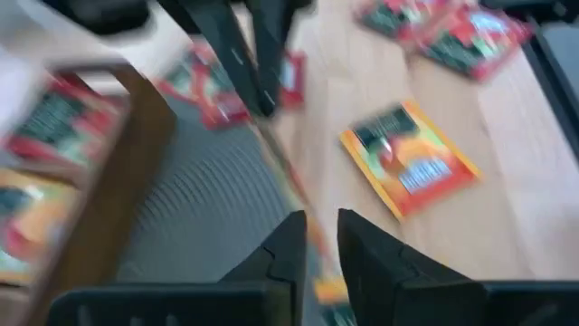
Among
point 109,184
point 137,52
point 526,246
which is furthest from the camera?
point 137,52

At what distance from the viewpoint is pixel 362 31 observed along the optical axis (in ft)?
0.924

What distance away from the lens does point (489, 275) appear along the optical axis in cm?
15.8

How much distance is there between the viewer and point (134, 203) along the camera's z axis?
214 mm

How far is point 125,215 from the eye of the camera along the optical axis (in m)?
0.206

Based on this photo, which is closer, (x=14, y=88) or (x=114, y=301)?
(x=114, y=301)

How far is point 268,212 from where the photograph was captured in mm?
200

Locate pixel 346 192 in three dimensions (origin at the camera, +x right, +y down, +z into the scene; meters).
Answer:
(0.037, 0.018, 0.198)

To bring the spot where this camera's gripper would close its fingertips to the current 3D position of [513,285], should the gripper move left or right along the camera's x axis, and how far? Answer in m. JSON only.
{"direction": "right", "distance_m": 0.017}

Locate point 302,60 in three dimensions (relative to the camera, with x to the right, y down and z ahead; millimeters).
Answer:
(10, -98, 273)

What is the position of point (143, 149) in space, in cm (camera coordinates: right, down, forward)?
(-11.4, -1.2, 22.3)

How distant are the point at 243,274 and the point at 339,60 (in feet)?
0.798

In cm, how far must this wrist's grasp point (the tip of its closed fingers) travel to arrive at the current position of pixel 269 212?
9.5

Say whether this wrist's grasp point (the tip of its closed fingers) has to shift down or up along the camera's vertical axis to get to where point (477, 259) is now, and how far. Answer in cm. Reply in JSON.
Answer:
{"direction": "down", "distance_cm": 3.4}

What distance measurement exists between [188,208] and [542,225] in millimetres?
224

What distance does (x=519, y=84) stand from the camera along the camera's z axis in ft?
0.718

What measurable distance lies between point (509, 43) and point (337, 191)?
0.190 metres

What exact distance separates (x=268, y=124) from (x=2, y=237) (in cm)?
18.5

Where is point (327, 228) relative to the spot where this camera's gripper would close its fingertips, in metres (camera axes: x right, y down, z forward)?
(0.012, 0.021, 0.078)

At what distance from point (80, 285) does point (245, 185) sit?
0.116m

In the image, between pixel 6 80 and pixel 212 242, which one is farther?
pixel 6 80

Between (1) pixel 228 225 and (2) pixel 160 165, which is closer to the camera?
(1) pixel 228 225

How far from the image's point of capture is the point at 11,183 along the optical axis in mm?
188

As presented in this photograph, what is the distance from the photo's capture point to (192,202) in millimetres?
215

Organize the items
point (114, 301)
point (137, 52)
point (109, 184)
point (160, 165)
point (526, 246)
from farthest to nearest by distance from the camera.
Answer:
1. point (137, 52)
2. point (160, 165)
3. point (109, 184)
4. point (526, 246)
5. point (114, 301)

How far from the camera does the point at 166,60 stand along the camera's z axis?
1.031 feet

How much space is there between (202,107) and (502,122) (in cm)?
23.4
